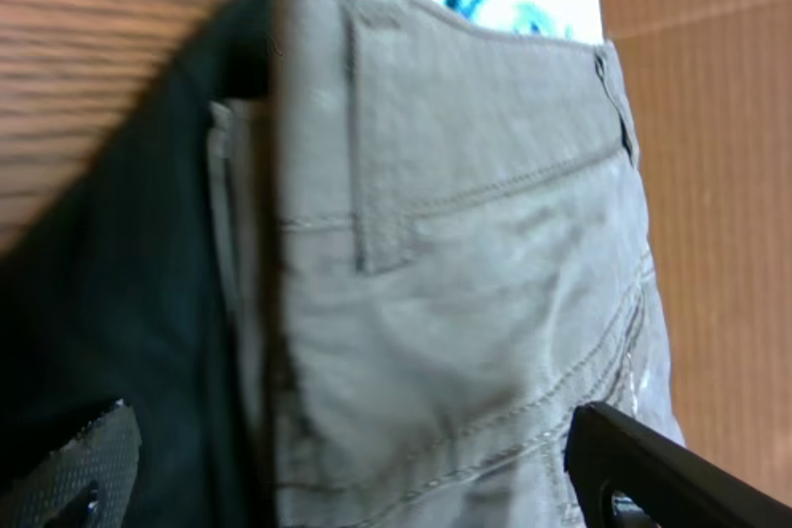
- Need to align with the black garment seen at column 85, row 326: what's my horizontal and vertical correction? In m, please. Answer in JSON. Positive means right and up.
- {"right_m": -0.05, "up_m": 0.02}
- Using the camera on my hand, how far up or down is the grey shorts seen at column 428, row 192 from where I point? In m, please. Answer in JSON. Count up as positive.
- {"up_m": 0.04}
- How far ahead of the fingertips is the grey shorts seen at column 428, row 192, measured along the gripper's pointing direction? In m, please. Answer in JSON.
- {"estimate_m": 0.03}
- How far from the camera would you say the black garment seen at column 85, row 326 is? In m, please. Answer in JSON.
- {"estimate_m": 0.09}
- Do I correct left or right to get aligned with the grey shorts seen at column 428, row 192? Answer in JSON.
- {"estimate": "right"}
